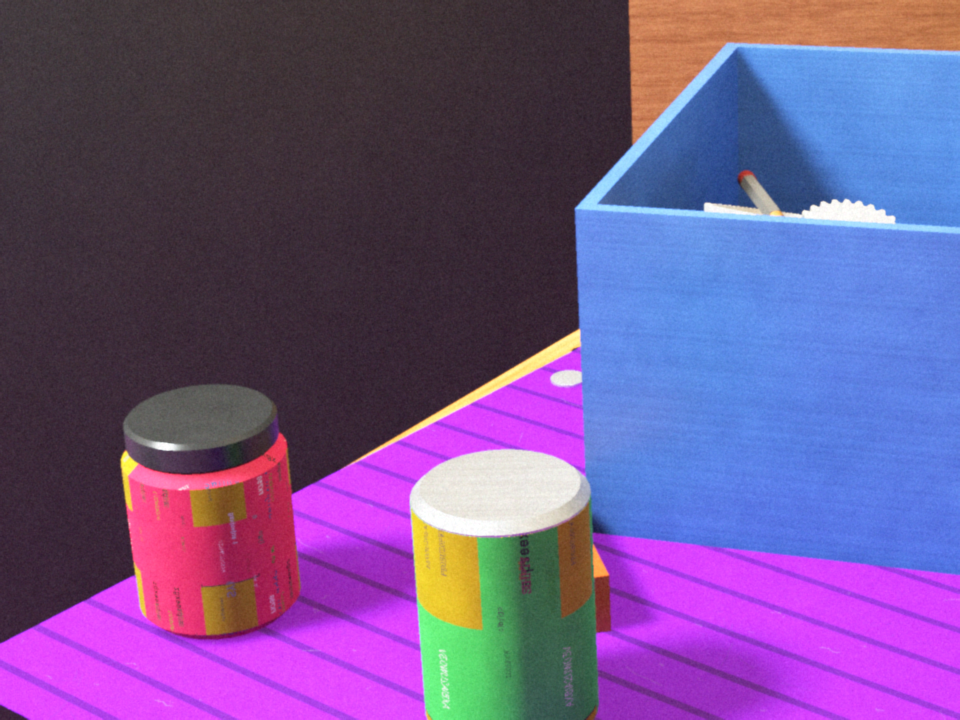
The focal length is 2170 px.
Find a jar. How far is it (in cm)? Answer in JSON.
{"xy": [210, 511], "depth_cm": 97.0}
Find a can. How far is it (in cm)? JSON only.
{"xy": [506, 588], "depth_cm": 86.3}
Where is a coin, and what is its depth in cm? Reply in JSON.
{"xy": [567, 378], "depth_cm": 125.3}
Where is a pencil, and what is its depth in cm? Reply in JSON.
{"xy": [758, 194], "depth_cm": 115.7}
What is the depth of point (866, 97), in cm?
124.9
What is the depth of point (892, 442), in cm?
100.6
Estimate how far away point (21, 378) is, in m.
1.310
